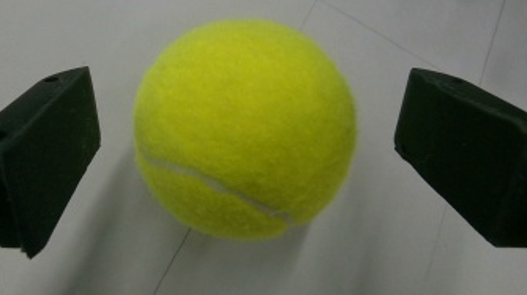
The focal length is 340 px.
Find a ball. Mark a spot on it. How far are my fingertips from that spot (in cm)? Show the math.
Where the fingertips would meet: at (240, 98), depth ≈ 10.8 cm
Ball: at (245, 128), depth ≈ 7.6 cm
Forward = object depth − fingertip depth = 7.6 − 10.8 = -3.2 cm
Right of the fingertips ≈ 0.0 cm
Down from the fingertips ≈ 0.8 cm
Straight-line distance = √(forward² + right² + down²) = √((-3.2)² + 0.0² + 0.8²) = 3.3 cm
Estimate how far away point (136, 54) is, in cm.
14.5
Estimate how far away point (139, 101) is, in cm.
9.4
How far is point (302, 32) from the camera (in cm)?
16.4
